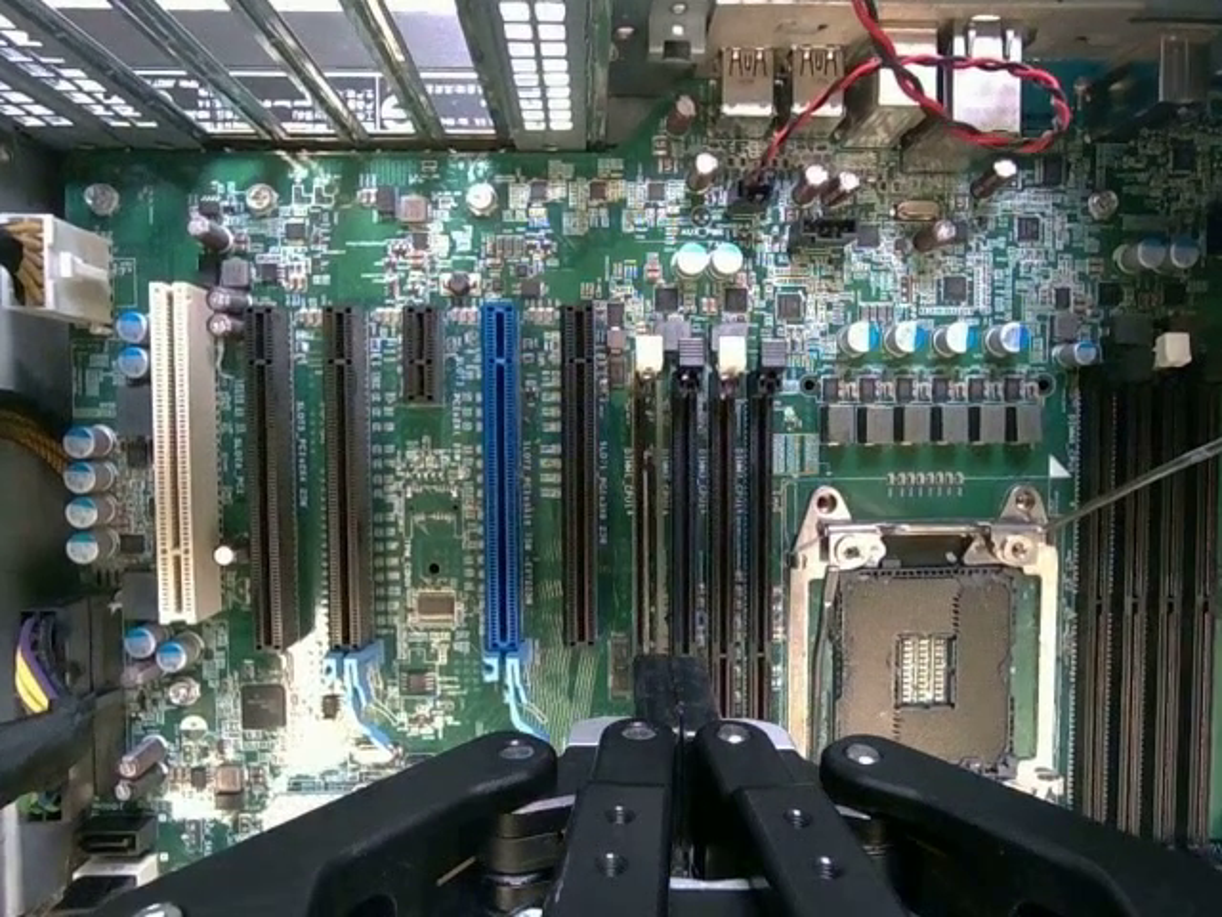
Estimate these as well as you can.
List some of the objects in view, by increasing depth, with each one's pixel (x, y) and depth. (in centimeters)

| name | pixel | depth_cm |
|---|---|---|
| white plastic connector | [73, 272] | 18.3 |
| white PCI slot | [180, 342] | 18.8 |
| cylindrical capacitor | [705, 167] | 19.3 |
| cylindrical capacitor | [212, 235] | 19.4 |
| cylindrical capacitor | [79, 478] | 19.4 |
| cylindrical capacitor | [83, 512] | 19.4 |
| cylindrical capacitor | [90, 545] | 19.4 |
| cylindrical capacitor | [92, 440] | 19.4 |
| cylindrical capacitor | [1003, 172] | 19.5 |
| cylindrical capacitor | [126, 789] | 19.6 |
| cylindrical capacitor | [142, 640] | 19.7 |
| black expansion slot | [270, 415] | 19.7 |
| black expansion slot | [346, 409] | 19.8 |
| cylindrical capacitor | [182, 650] | 19.8 |
| blue expansion slot | [503, 537] | 20.0 |
| black expansion slot | [579, 384] | 20.1 |
| cylindrical capacitor | [149, 751] | 20.1 |
| cylindrical capacitor | [953, 341] | 20.2 |
| cylindrical capacitor | [858, 339] | 20.2 |
| cylindrical capacitor | [1011, 339] | 20.2 |

